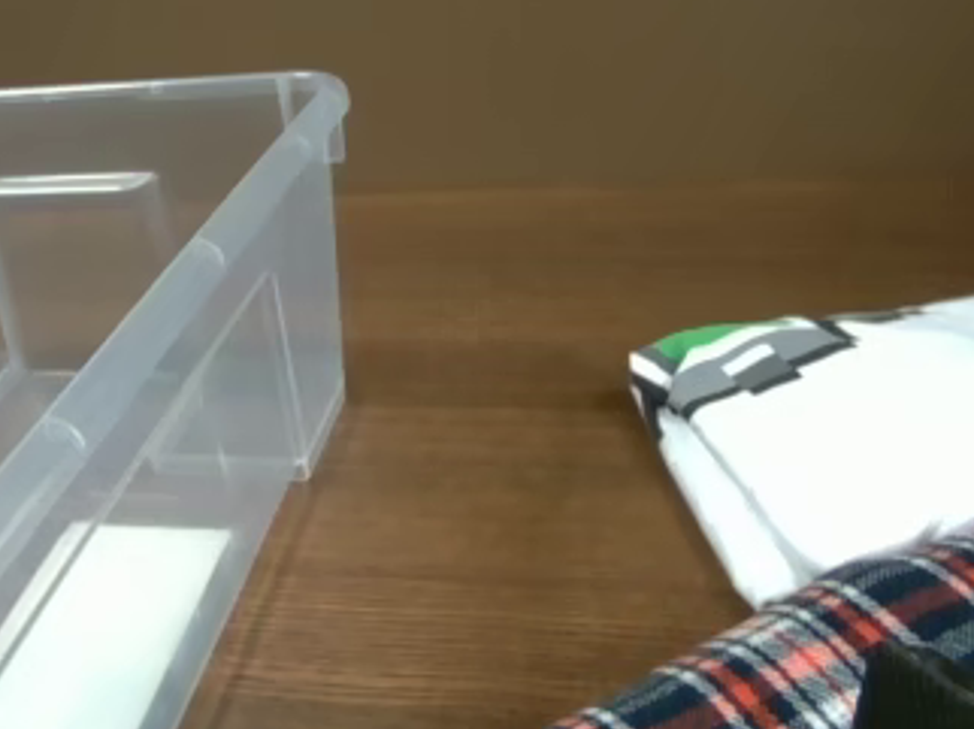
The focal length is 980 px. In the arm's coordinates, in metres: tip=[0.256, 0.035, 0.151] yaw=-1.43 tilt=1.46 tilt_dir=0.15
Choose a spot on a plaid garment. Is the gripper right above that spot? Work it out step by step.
Plaid garment: pixel (757, 724)
Where the gripper would land: below the image
Gap right in the image ≈ 0.063 m
Gap up in the image ≈ 0.073 m
Image right, in the arm's axes = (cos(yaw), sin(yaw)) = (cos(-1.43), sin(-1.43)) = (0.140, -0.990)
Image up, in the arm's axes = (-sin(yaw), cos(yaw)) = (0.990, 0.140)
Move = gap right * image right + gap up * image up = 0.063 * (0.140, -0.990) + 0.073 * (0.990, 0.140) = (0.081, -0.052) m
Goal = tip + move = (0.256, 0.035) + (0.081, -0.052) = (0.337, -0.017) m
Length of the move = sqrt(0.081^2 + (-0.052)^2) = 0.096 m
Lined up (within 0.02 m)? 0.096 >= 0.02, so no
